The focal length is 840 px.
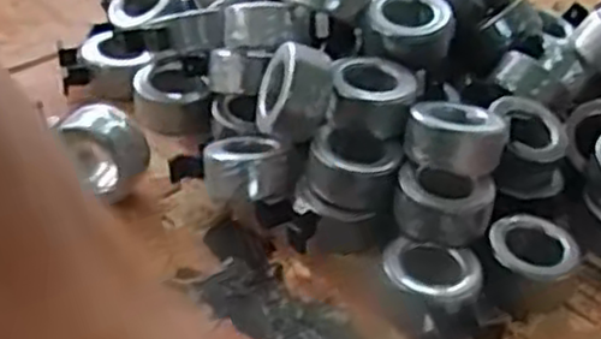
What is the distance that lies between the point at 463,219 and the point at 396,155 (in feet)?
0.25

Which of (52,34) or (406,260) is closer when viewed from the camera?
(406,260)

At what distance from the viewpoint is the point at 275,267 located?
0.62 meters

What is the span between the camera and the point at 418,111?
62.2 centimetres

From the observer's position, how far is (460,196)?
596 mm

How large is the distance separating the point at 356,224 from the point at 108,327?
17.87 inches

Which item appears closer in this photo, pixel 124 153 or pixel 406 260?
pixel 406 260

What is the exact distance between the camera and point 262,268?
2.026 ft

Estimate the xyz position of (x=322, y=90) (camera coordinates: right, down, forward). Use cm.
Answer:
(1.7, -5.9, 62.3)

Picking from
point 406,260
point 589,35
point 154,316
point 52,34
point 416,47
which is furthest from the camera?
point 52,34

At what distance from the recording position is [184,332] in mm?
209

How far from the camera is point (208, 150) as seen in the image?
65.5 cm

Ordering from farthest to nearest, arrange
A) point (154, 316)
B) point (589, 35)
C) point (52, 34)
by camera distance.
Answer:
point (52, 34)
point (589, 35)
point (154, 316)

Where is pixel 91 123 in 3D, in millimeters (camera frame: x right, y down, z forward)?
(-156, -34, 626)

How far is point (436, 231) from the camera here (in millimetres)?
598

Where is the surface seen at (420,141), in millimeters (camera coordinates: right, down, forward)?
(86, -20, 602)

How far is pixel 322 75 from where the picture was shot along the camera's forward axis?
62.1cm

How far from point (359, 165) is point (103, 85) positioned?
0.896 ft

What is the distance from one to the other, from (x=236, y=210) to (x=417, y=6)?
0.23 meters

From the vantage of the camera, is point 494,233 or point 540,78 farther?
point 540,78

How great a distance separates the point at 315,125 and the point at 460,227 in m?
0.14

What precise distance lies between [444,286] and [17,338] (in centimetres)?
41.2

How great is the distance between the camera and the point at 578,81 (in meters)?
0.74
